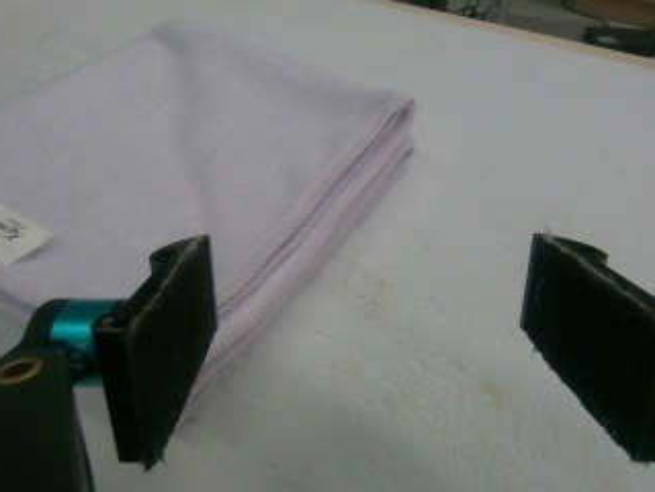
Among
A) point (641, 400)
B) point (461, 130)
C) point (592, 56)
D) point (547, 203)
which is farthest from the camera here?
point (592, 56)

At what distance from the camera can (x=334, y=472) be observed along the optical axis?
13.5 centimetres

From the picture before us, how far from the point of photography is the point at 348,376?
157mm

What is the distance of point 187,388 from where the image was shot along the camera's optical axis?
0.281 ft

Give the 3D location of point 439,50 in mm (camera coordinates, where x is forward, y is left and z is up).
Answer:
(341, -85, 150)

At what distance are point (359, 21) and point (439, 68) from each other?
103mm

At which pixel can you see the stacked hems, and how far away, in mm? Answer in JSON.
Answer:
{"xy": [340, 195], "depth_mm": 193}

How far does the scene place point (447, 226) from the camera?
210mm

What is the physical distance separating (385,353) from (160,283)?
104mm

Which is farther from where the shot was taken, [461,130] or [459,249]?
[461,130]

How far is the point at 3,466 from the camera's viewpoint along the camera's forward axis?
0.045m

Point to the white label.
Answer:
(1, 234)

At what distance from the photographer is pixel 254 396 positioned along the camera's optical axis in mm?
151

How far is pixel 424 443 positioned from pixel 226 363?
72 mm

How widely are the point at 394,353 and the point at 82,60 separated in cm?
31.4

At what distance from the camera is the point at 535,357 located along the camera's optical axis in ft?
0.535

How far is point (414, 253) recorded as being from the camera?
0.649 ft

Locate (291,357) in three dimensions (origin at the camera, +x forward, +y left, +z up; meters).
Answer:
(0.162, 0.013, -0.041)

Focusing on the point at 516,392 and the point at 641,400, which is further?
the point at 516,392
